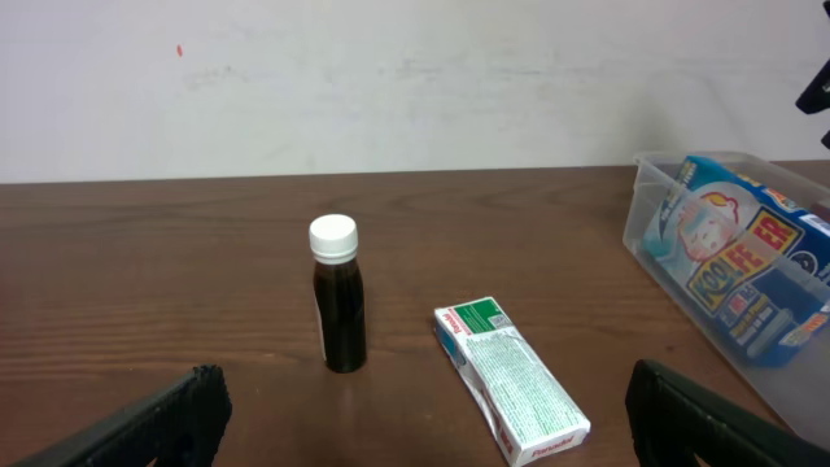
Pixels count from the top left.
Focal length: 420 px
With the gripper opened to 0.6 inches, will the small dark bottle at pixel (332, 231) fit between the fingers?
no
